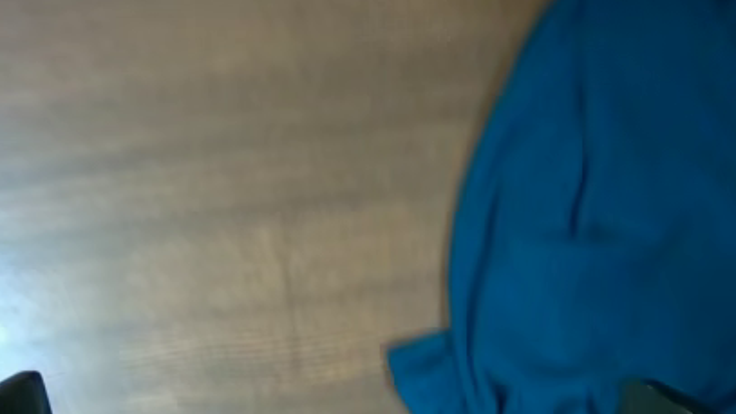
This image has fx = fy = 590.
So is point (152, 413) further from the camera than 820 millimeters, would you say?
no
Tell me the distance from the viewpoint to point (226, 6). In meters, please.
approx. 0.384 meters
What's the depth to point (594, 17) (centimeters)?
approx. 36.1 centimeters
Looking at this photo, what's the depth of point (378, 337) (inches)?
approx. 13.9 inches
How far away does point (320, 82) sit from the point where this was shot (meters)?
approx. 0.378 meters
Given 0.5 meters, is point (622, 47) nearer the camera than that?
yes
